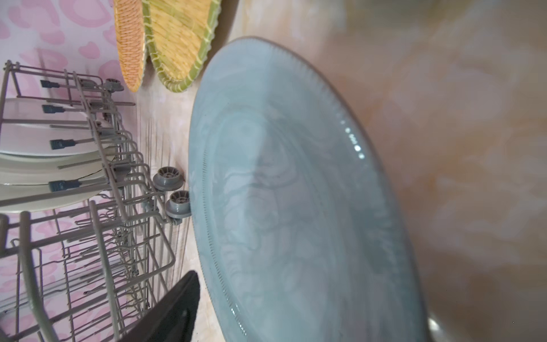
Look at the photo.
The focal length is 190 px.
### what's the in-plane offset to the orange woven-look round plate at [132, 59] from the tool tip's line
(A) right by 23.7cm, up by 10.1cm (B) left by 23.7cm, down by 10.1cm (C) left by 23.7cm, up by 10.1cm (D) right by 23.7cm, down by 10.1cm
(C)

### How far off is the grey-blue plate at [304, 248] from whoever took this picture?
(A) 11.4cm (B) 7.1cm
(A)

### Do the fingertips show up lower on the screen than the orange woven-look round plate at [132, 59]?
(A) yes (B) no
(A)

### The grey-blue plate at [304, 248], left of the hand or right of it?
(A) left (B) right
(B)

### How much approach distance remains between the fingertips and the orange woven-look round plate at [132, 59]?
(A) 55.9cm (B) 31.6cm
(B)

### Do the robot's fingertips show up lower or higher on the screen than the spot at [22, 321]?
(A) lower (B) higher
(B)

